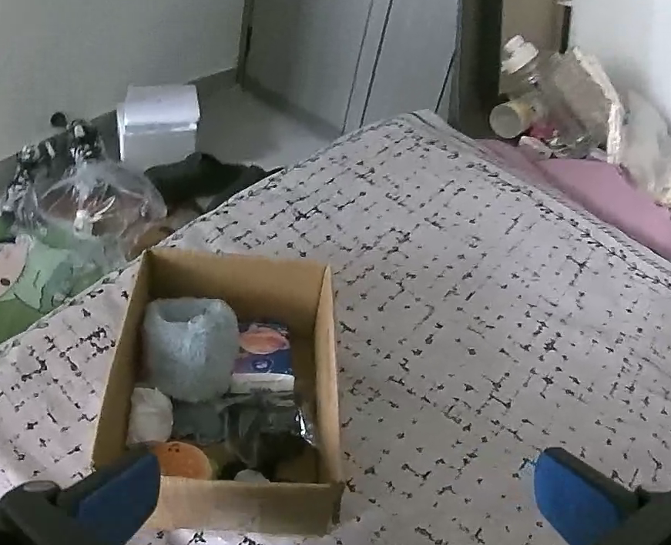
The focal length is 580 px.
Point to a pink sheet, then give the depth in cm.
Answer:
(609, 186), 78.4 cm

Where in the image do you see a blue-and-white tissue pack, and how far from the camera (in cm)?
(265, 353), 44.9 cm

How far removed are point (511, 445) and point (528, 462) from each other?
0.022 meters

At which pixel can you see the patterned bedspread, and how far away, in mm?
(509, 303), 584 mm

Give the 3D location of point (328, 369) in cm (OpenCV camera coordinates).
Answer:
(-0.5, 6.8, 39.6)

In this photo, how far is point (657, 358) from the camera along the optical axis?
21.76 inches

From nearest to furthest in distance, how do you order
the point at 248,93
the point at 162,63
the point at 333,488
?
the point at 333,488
the point at 162,63
the point at 248,93

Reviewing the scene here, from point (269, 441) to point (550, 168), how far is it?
0.635 meters

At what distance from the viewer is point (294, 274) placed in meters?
0.456

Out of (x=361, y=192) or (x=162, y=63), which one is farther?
(x=162, y=63)

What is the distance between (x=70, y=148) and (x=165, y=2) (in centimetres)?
48.2

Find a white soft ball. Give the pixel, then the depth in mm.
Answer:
[150, 413], 379 mm

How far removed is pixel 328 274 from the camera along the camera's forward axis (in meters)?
0.445

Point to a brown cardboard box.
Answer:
(321,341)

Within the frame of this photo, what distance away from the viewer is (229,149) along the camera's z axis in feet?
5.031

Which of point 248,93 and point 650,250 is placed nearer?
point 650,250

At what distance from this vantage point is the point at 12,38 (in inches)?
43.01

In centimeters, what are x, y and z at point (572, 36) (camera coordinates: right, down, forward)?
(49.6, -51.1, 107.8)

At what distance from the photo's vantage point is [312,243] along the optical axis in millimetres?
603

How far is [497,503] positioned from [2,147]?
4.463 feet

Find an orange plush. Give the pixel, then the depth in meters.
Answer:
(184,459), 0.373 meters

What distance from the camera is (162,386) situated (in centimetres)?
39.4

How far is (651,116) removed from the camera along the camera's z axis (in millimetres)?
899
